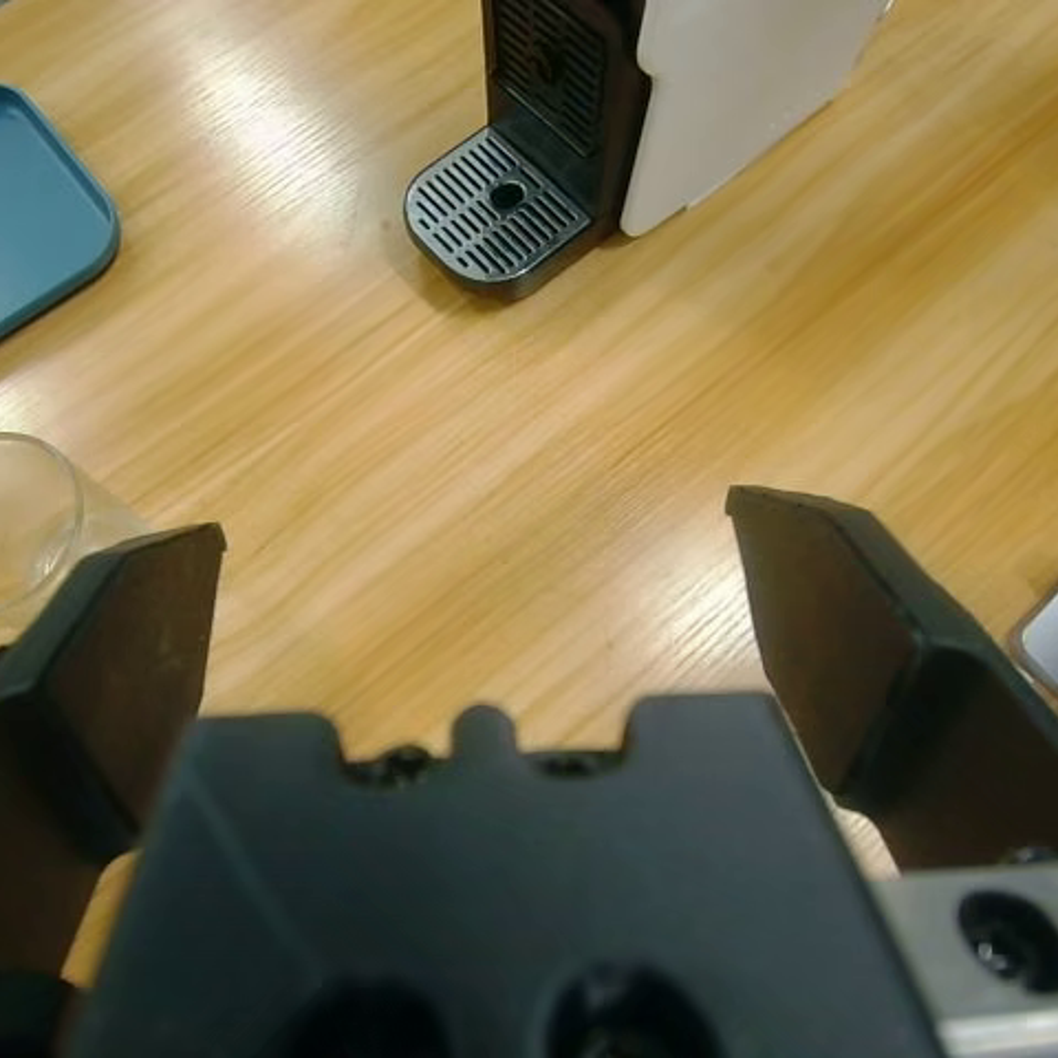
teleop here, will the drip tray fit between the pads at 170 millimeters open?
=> Yes.
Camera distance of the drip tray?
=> Roughly 338 millimeters.
